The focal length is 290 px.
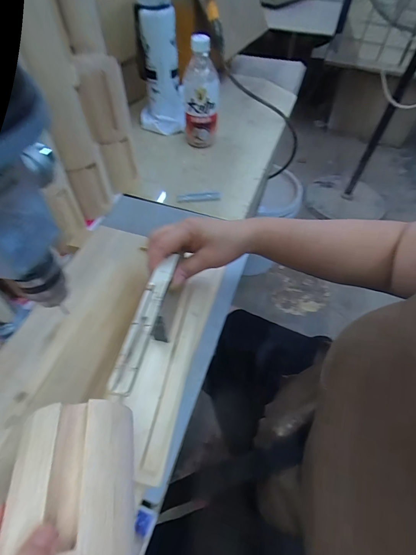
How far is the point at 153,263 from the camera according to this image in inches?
11.92

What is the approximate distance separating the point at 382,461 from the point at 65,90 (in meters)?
0.48

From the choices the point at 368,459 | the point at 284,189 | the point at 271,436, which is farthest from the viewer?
the point at 284,189

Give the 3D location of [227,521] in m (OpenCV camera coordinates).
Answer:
(0.020, 0.257, 0.310)

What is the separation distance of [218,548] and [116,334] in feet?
0.82

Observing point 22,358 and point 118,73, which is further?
point 118,73

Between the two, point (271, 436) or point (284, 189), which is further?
point (284, 189)

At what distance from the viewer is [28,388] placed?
31.0cm

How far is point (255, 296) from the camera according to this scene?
4.148ft

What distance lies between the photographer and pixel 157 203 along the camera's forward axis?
0.54 meters

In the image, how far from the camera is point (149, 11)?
556 mm

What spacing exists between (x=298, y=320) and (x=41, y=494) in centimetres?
114.1

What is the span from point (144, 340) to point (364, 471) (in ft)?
0.58

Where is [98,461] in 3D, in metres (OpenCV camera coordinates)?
(-0.072, 0.121, 0.194)

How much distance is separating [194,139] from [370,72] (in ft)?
5.36

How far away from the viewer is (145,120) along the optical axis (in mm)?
684

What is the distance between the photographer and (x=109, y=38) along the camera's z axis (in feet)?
2.01

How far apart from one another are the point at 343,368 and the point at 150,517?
22.7cm

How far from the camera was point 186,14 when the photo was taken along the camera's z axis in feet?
2.16

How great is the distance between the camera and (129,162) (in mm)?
522

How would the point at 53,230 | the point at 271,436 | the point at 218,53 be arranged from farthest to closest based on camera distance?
the point at 218,53 → the point at 271,436 → the point at 53,230

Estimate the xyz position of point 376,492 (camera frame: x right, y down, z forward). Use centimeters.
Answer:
(8.8, 11.2, 15.4)

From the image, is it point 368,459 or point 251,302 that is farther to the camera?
point 251,302
